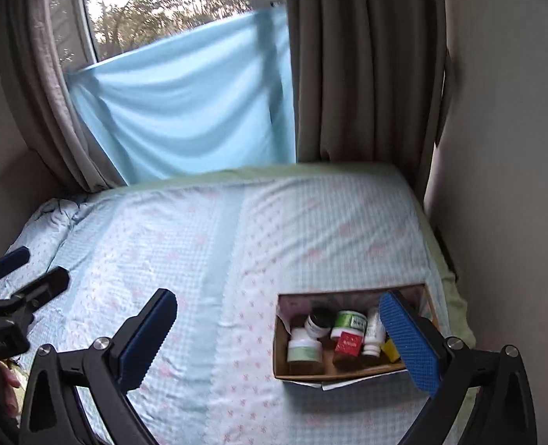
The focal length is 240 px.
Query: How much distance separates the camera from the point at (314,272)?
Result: 58.9 centimeters
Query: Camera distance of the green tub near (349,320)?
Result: 42.5 centimeters
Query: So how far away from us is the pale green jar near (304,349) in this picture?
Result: 40.2 centimeters
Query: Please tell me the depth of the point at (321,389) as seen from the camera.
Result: 39.1 centimeters
